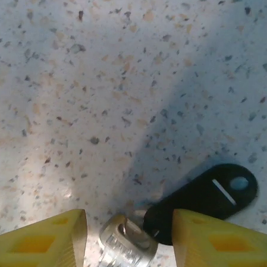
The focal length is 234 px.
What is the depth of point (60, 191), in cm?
10.3
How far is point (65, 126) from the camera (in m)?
0.096
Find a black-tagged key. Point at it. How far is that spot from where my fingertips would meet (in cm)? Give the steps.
Where the fingertips would meet: pixel (129, 221), depth ≈ 9.3 cm
Black-tagged key: pixel (205, 199), depth ≈ 8.9 cm
Forward = object depth - fingertip depth = 8.9 - 9.3 = -0.4 cm
Right of the fingertips ≈ 2.9 cm
Down from the fingertips ≈ -1.0 cm
Distance = sqrt(forward^2 + right^2 + down^2) = sqrt((-0.4)^2 + 2.9^2 + (-1.0)^2) = 3.1 cm
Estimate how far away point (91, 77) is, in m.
0.091
